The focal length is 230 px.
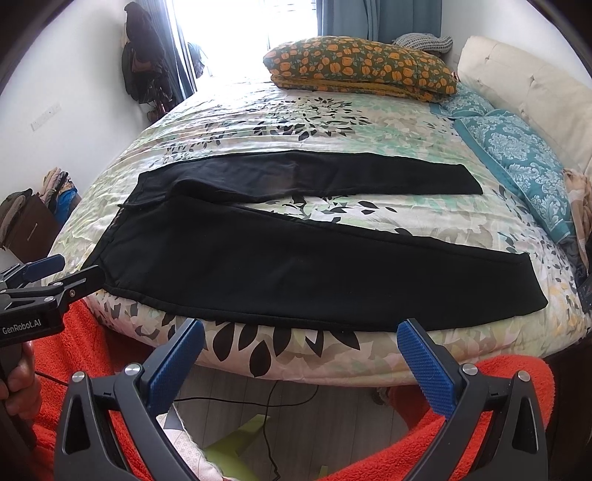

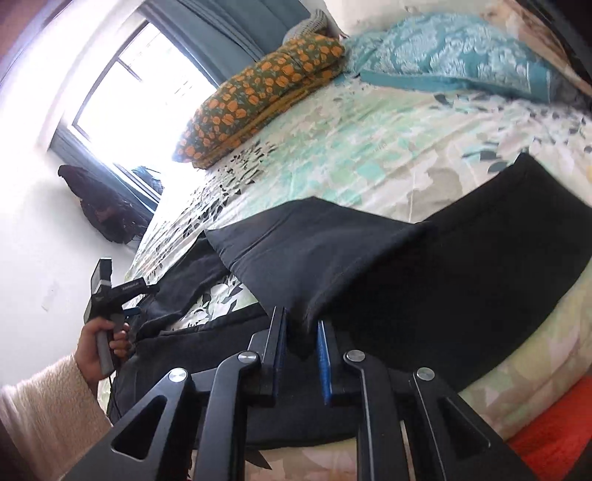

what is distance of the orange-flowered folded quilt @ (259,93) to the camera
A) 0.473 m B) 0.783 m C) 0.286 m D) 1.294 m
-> B) 0.783 m
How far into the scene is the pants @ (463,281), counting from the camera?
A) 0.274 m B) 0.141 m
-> B) 0.141 m
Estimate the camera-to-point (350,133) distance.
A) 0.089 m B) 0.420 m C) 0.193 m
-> B) 0.420 m
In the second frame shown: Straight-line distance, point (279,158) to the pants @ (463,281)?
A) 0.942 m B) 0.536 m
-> B) 0.536 m
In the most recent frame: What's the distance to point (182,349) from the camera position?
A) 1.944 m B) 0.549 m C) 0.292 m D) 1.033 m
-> C) 0.292 m
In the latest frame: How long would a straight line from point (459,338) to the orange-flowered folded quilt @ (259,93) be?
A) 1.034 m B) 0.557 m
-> A) 1.034 m
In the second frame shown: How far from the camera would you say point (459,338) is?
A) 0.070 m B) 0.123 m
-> B) 0.123 m
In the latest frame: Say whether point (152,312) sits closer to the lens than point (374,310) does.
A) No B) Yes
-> A) No
